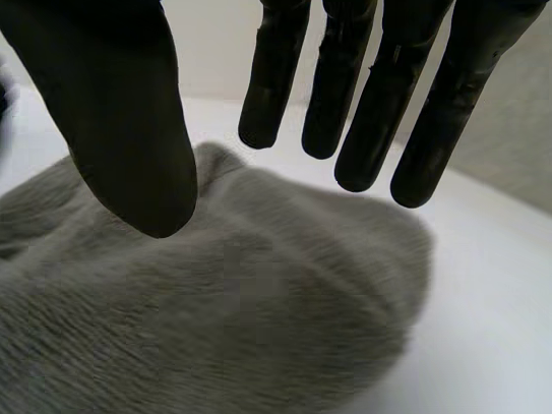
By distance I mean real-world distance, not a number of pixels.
| Euclidean distance the spot at (508,409) to the spot at (472,240) | 25 centimeters |
| Euclidean distance the spot at (515,63) to the spot at (281,151) | 39 centimeters |
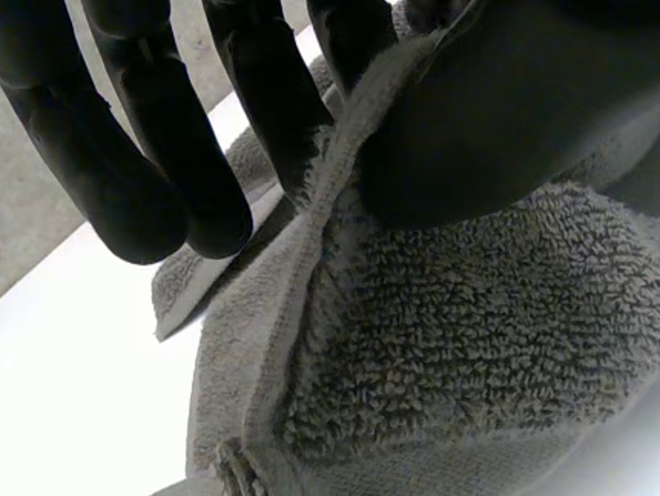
| Euclidean distance the spot at (31,400) to the spot at (89,367) | 6 centimeters |
| Euclidean distance the spot at (131,449) to the spot at (2,343) | 28 centimeters |
